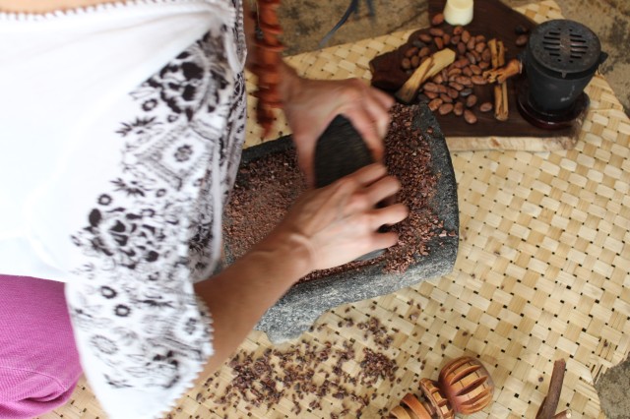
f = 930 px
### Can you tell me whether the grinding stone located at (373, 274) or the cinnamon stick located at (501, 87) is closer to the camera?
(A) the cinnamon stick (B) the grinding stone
B

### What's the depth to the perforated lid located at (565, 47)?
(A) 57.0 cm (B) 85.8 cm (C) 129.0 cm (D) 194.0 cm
C

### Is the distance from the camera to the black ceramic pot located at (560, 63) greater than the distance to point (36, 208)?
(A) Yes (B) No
A

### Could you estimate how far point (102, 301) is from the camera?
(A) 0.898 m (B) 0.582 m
A

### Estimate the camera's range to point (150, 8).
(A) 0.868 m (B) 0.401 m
A

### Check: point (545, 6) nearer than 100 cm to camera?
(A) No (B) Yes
A

